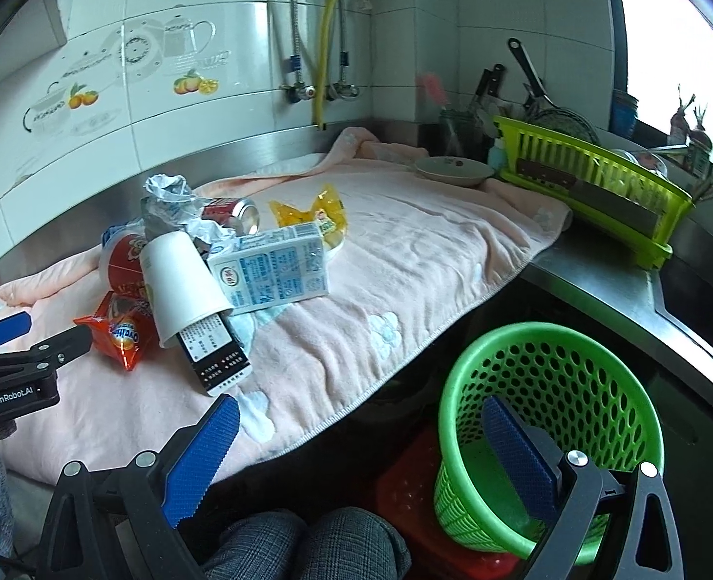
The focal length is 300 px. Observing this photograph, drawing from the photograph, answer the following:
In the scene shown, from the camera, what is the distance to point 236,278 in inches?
10.12

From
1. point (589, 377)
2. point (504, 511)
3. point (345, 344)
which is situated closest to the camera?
point (345, 344)

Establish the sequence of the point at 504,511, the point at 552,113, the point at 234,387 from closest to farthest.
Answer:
the point at 234,387
the point at 504,511
the point at 552,113

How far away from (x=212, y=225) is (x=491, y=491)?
0.52 m

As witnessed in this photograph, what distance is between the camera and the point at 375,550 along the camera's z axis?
200 mm

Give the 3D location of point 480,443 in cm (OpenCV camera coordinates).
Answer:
(20.0, 24.2, 40.8)

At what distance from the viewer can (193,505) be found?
62 mm

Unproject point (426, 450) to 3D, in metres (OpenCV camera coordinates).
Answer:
(0.113, 0.255, 0.424)

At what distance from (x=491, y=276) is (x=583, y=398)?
21.4 cm

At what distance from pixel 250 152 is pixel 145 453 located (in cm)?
66.3

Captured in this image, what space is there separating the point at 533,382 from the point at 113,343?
486 millimetres

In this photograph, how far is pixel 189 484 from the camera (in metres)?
0.06

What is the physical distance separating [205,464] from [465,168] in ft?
2.48

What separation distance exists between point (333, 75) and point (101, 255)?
67.8 centimetres

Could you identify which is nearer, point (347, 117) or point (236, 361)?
point (236, 361)

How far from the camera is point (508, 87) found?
2.129ft

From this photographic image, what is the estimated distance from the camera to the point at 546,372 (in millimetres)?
324

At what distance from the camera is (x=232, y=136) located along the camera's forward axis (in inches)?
22.29

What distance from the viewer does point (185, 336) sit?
212 mm

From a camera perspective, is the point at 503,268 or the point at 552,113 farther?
the point at 552,113

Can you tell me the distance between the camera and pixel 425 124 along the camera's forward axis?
2.302 ft

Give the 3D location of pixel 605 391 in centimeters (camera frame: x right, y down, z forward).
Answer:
(31.0, 11.9, 26.1)
